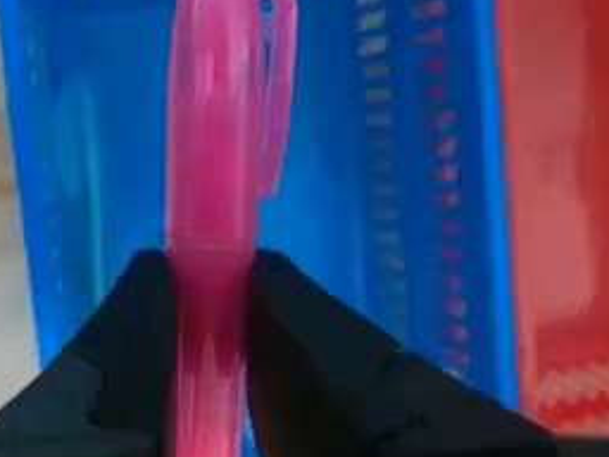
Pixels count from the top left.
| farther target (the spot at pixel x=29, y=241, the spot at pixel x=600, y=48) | The spot at pixel x=600, y=48. |
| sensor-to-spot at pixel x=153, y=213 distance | 22.2cm. |
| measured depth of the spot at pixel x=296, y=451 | 8.1cm. |
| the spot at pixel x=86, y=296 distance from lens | 21.2cm. |
